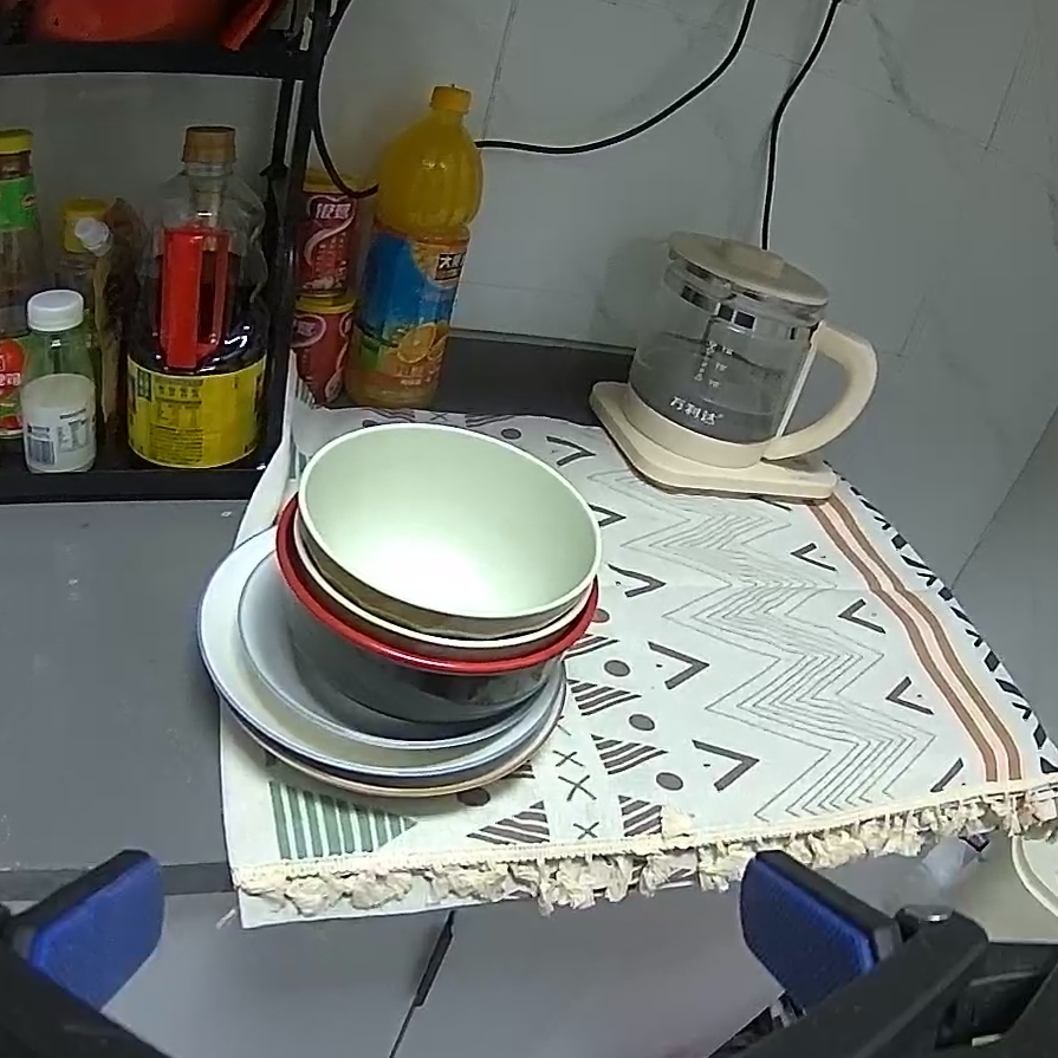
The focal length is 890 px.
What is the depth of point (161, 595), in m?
0.531
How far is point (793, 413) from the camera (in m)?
0.777
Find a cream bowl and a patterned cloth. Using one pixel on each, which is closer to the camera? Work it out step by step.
Cream bowl: pixel (454, 534), depth ≈ 48.2 cm
Patterned cloth: pixel (776, 677), depth ≈ 59.1 cm
Depths: 48.2 < 59.1
Answer: cream bowl
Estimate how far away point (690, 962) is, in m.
0.692
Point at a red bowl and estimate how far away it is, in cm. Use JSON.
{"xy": [284, 529], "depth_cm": 42.5}
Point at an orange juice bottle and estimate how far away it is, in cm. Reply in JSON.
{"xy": [421, 214], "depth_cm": 62.0}
